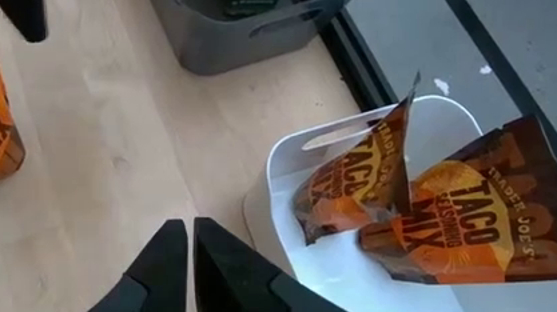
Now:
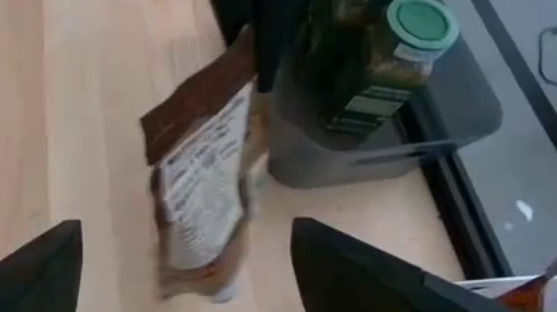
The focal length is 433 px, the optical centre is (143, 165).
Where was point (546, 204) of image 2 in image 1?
[459, 76]
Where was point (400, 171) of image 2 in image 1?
[301, 41]
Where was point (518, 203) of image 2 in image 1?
[436, 81]
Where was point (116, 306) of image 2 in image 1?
[58, 215]
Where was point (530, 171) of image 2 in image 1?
[442, 48]
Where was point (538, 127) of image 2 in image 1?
[445, 5]
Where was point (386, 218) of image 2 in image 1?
[295, 87]
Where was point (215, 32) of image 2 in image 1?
out of view
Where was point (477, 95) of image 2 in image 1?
out of view
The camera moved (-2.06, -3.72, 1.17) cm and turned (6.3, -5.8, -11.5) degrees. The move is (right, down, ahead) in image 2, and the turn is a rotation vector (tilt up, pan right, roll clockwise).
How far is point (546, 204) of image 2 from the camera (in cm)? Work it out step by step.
Match in image 1: (459, 76)
Lens distortion: too large to triangulate
Depth ~ 125.1 cm
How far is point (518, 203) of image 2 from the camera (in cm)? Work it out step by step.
Match in image 1: (436, 81)
Lens distortion: too large to triangulate
Depth ~ 125.0 cm
